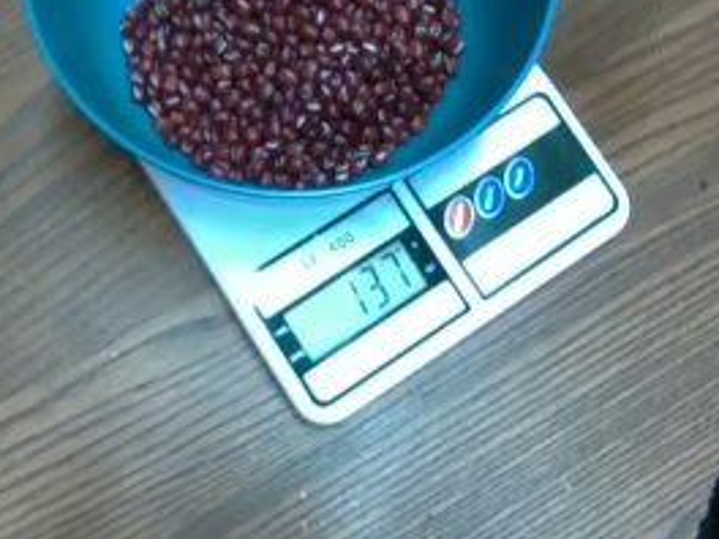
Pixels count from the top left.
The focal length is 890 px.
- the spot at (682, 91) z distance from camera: 380 mm
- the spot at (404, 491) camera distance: 336 mm
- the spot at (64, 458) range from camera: 327 mm
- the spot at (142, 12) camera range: 317 mm
